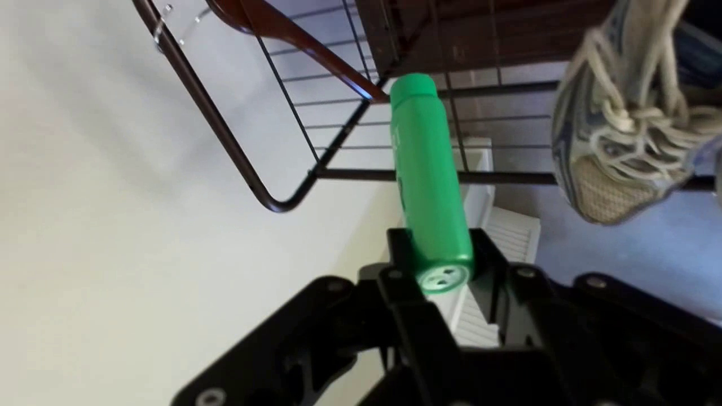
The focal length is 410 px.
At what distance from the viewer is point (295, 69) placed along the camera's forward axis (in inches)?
36.16

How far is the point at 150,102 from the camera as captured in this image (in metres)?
0.658

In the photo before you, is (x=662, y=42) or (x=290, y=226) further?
(x=290, y=226)

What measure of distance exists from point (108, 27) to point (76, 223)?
28.4 cm

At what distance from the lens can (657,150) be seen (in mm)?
263

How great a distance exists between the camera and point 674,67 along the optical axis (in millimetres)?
207

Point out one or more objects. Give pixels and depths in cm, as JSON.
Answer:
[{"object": "bottle", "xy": [429, 169], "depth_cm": 16.0}]

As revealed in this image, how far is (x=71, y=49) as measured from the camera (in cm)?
55.7

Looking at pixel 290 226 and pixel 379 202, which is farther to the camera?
pixel 379 202

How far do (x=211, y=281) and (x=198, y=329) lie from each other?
95mm

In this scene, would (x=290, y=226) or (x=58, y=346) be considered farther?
(x=290, y=226)

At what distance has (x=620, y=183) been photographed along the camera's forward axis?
1.009ft

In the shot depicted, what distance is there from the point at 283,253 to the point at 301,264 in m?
0.085

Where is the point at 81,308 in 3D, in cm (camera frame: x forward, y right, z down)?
(61.8, -42.0, 15.3)

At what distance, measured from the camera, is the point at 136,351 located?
0.704 metres

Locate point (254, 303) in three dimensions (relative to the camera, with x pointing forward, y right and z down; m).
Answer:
(0.929, -0.245, 0.220)

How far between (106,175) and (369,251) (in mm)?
862

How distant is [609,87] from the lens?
22.3 cm
